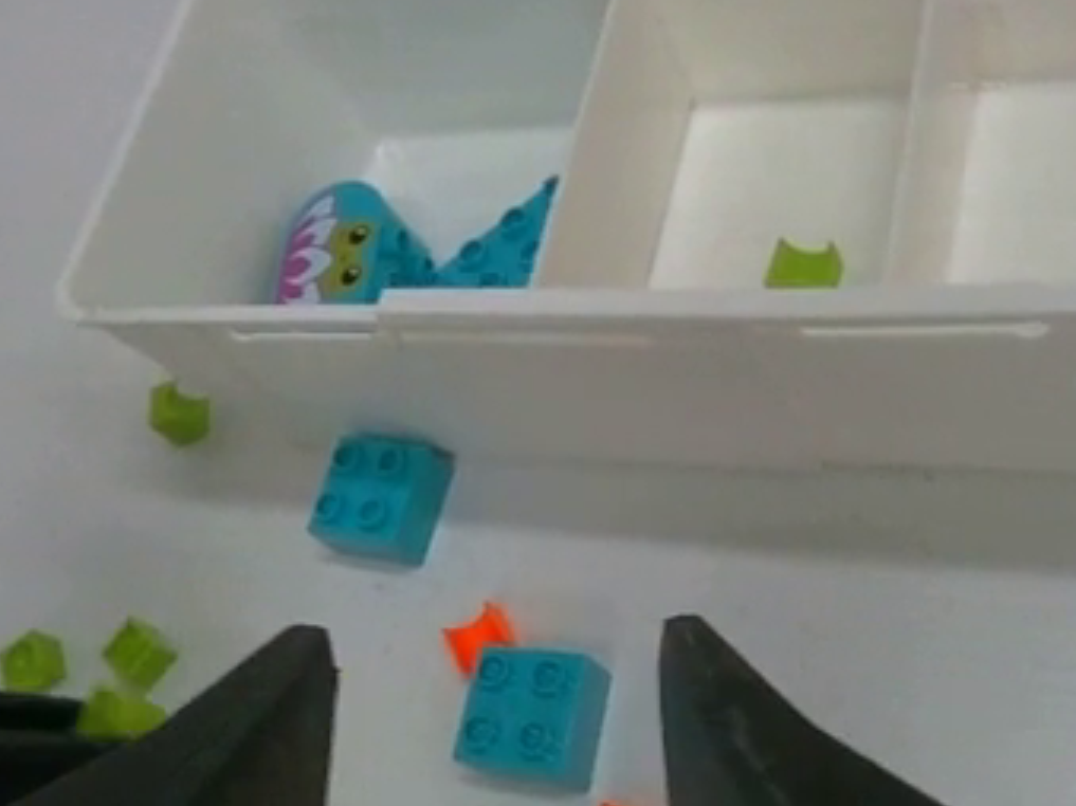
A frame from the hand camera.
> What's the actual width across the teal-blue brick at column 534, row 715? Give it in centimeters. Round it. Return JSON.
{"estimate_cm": 4}
